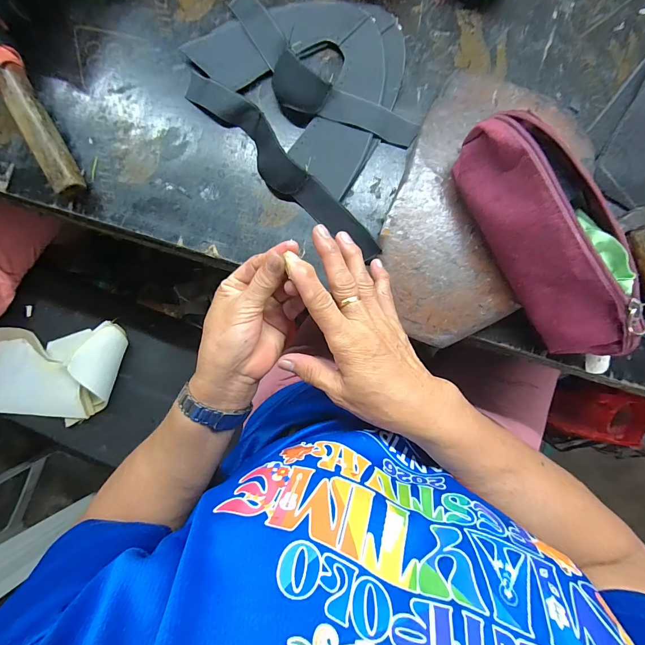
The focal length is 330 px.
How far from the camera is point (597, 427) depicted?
595 mm

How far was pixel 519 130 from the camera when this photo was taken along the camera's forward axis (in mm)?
254

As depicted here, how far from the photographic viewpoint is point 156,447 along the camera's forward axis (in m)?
0.293

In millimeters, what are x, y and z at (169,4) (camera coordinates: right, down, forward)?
(-170, -354, 365)

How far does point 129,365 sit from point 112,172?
12.68 inches

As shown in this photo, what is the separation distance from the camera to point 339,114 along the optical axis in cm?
34.7

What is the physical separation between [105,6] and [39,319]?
49.9cm

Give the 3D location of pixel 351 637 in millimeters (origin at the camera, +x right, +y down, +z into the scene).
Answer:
(13, 144, 152)

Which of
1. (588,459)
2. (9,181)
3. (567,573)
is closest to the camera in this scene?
(567,573)

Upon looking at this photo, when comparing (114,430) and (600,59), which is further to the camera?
(114,430)

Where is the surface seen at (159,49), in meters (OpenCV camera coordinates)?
(-0.182, -0.305, 0.367)

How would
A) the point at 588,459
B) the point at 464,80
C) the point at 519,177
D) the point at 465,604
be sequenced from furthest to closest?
the point at 588,459, the point at 464,80, the point at 519,177, the point at 465,604

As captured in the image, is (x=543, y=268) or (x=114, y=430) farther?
(x=114, y=430)

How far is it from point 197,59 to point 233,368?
344mm

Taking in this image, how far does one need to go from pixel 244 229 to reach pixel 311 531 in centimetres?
28.6

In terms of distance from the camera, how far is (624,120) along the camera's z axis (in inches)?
13.03

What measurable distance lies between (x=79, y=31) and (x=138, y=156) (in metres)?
0.160

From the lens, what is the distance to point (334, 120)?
34.8cm

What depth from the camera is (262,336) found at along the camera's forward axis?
0.940 feet

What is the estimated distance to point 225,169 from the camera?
0.358 m

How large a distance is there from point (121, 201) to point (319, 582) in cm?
39.4

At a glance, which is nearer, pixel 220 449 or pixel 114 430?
pixel 220 449

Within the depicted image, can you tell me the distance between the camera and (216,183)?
14.14 inches
